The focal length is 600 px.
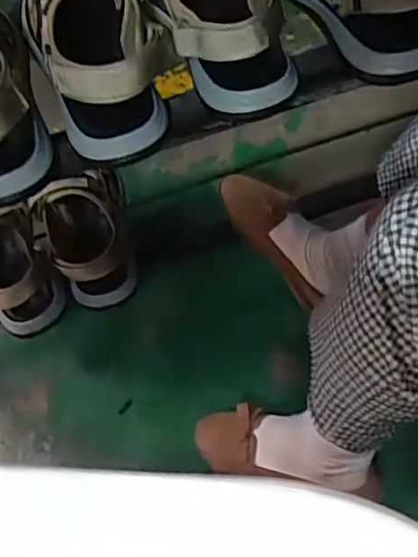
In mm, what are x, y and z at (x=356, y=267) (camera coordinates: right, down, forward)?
(114, -9, 470)

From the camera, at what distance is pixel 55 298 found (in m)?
0.773

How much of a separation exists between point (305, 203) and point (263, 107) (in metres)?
0.341

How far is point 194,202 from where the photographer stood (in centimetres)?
89.0

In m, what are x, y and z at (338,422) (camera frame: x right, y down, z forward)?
(0.117, 0.129, 0.557)

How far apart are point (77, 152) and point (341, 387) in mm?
309

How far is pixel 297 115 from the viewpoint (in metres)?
0.943

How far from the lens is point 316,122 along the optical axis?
96.6 cm

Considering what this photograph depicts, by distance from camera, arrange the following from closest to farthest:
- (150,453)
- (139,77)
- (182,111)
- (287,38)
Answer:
(139,77) < (182,111) < (150,453) < (287,38)

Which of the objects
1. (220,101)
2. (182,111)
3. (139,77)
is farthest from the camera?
(182,111)

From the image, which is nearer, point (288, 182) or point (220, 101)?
point (220, 101)

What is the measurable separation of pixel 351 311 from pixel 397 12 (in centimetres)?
26.0

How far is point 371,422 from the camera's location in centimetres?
53.1

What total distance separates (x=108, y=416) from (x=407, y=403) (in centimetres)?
48.4

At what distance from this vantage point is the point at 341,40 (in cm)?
55.5

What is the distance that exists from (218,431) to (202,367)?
0.453ft

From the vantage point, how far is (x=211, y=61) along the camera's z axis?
1.685 feet

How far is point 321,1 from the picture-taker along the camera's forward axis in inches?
22.12

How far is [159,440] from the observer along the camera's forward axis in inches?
33.47

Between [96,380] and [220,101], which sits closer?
[220,101]

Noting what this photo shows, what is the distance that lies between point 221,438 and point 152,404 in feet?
0.458

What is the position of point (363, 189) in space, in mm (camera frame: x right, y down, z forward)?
(217, -125, 851)

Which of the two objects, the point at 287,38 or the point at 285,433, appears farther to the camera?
the point at 287,38
